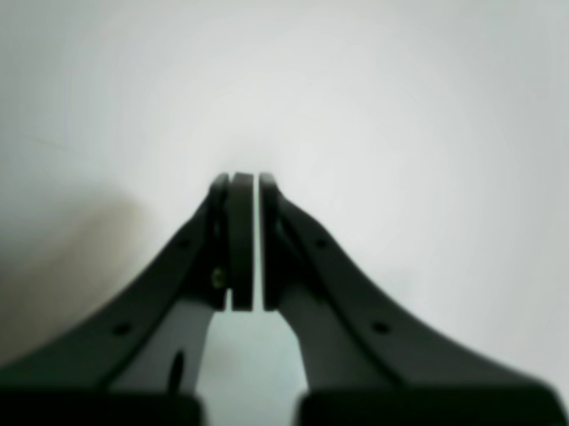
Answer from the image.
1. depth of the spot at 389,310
2.5 inches or so.
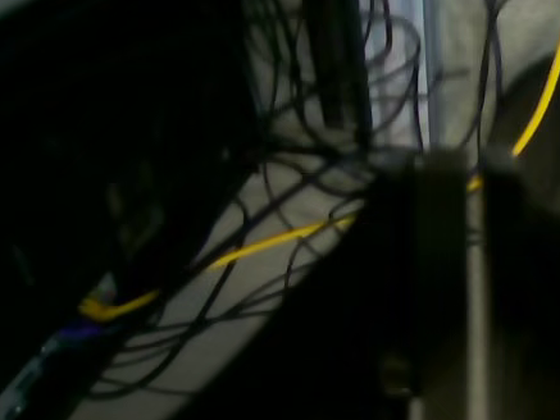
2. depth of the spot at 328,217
32.7 inches or so.
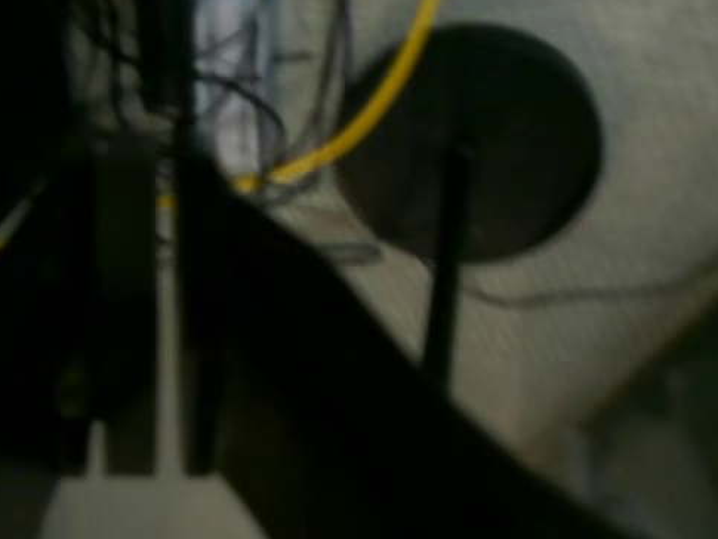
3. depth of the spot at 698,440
27.5 inches or so.
